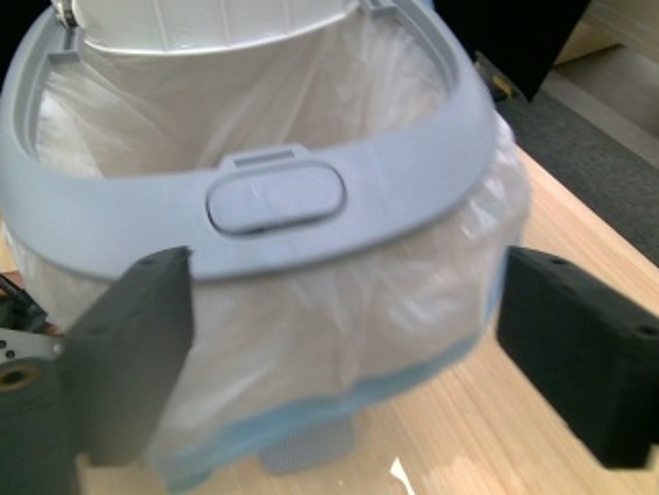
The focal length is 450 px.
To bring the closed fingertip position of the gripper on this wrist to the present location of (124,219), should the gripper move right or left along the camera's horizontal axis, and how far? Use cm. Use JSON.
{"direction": "left", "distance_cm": 6.4}

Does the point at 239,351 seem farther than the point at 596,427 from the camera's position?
Yes

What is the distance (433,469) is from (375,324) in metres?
0.212

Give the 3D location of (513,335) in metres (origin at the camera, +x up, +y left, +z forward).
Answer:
(-0.019, -0.039, 0.097)

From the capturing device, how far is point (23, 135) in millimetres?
158

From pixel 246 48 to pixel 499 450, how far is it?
319 millimetres

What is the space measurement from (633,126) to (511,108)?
0.410 meters

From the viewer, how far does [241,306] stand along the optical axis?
0.445 ft

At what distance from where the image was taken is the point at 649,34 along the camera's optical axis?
1.420 meters

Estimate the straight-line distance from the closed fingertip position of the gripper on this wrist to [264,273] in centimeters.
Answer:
2.7

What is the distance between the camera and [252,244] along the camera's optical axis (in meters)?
0.129

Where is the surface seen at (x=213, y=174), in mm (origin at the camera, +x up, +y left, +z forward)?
(23, 36, 137)

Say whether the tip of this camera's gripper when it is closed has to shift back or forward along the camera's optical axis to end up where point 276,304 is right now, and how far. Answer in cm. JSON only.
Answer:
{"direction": "forward", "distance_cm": 2.6}

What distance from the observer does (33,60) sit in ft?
0.616

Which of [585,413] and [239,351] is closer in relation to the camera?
[585,413]

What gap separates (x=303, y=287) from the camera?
0.449 ft

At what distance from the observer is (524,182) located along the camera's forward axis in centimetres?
17.6

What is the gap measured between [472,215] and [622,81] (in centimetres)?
204.2

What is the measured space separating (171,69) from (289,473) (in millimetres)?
275

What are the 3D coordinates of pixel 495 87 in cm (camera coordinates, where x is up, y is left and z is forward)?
(60.4, -62.4, 172.2)

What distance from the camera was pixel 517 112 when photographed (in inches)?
64.76

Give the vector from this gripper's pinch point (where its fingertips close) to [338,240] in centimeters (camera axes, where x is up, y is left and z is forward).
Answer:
(1.1, 0.0, 2.0)

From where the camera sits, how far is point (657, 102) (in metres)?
1.700

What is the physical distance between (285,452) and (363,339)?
172 millimetres

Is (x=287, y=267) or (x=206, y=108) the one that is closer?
(x=287, y=267)

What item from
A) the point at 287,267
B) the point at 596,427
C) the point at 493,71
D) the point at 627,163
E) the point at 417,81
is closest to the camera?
the point at 596,427

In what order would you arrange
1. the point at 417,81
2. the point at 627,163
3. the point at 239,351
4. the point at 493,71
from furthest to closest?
the point at 493,71
the point at 627,163
the point at 417,81
the point at 239,351
